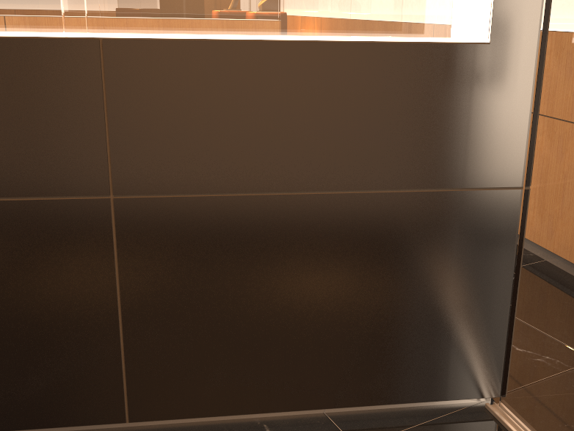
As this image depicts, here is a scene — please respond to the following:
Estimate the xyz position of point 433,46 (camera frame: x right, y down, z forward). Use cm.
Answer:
(50, -57, 216)

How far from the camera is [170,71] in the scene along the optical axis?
211 cm

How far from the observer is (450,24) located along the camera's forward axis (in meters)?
2.15

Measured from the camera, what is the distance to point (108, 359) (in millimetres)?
2395

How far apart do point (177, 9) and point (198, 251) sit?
815 millimetres

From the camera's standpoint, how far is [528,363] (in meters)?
2.42

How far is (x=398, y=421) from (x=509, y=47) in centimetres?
147

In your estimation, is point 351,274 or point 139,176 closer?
point 139,176

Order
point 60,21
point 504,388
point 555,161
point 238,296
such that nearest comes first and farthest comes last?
point 60,21, point 555,161, point 238,296, point 504,388

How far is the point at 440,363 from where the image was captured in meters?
2.55

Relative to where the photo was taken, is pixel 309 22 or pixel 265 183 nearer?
pixel 309 22

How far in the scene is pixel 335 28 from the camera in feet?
6.95

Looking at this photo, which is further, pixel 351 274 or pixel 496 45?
pixel 351 274

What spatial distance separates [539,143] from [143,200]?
1384 mm

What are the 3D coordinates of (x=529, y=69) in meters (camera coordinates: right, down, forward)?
(0.85, -0.51, 2.22)

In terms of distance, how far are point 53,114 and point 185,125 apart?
1.36 ft

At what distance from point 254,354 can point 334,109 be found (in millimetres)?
956

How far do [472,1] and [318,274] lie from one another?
42.9 inches

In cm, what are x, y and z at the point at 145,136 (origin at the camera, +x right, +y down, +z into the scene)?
(-47, -26, 216)

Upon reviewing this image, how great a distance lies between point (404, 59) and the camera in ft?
7.11

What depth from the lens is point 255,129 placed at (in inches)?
86.3

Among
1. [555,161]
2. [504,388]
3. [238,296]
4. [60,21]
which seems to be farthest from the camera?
[504,388]

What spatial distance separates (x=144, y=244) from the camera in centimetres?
228
